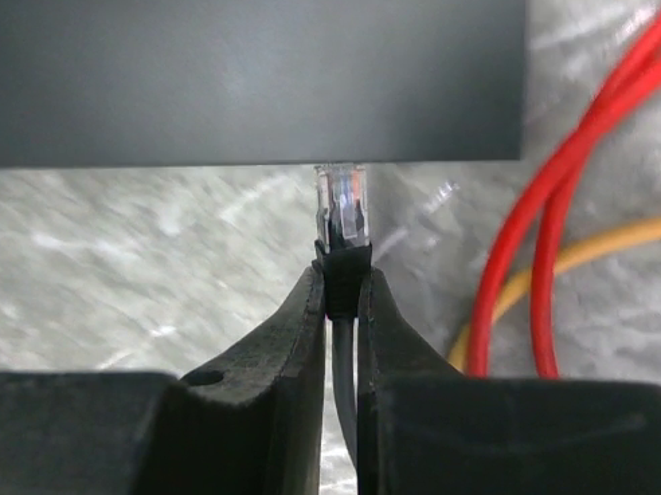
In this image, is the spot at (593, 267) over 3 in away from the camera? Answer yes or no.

yes

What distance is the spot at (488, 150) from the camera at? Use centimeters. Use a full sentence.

In camera coordinates, the spot at (488, 150) has a depth of 11.8 cm.

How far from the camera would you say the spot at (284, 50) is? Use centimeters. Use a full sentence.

From the viewpoint of this photo, the spot at (284, 50) is 11.5 cm away.

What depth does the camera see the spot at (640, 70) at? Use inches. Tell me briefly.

The spot at (640, 70) sits 4.5 in from the camera.

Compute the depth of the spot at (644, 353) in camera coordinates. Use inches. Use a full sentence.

In camera coordinates, the spot at (644, 353) has a depth of 6.1 in.

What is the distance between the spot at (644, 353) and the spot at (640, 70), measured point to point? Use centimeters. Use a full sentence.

The vector from the spot at (644, 353) to the spot at (640, 70) has a length of 8.6 cm.

